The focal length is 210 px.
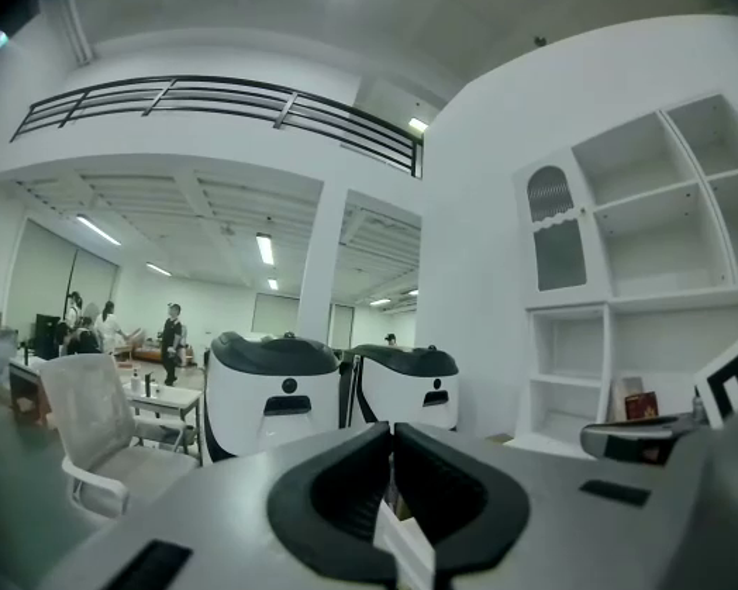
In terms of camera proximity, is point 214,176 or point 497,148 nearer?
point 497,148

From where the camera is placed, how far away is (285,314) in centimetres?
580.2

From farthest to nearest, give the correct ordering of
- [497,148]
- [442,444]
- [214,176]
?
[214,176]
[497,148]
[442,444]

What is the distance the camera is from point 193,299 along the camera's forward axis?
205.34 inches

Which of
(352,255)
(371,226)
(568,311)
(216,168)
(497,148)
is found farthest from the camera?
(352,255)

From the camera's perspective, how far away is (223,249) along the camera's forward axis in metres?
3.853

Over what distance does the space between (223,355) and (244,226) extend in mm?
3210

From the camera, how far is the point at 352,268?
4676mm

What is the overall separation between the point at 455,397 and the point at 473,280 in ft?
2.574

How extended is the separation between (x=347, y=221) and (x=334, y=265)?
1.376 metres

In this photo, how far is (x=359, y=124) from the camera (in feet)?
7.695

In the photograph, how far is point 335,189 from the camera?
1852mm

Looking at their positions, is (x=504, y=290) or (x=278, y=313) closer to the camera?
(x=504, y=290)

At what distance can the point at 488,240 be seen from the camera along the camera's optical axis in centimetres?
128.4

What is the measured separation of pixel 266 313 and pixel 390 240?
4126mm

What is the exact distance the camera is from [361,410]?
1.008 meters

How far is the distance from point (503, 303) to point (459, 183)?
1175 millimetres

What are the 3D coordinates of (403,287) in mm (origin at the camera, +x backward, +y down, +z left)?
(-5406, -188, -879)

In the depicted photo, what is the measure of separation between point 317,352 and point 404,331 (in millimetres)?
5129

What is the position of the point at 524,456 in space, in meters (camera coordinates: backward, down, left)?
(-0.053, 0.059, -0.057)

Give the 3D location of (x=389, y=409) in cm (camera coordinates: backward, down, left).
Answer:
(-90.6, 53.3, -8.9)

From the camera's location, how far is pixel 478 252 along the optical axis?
53.40 inches

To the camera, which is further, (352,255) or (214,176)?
(352,255)
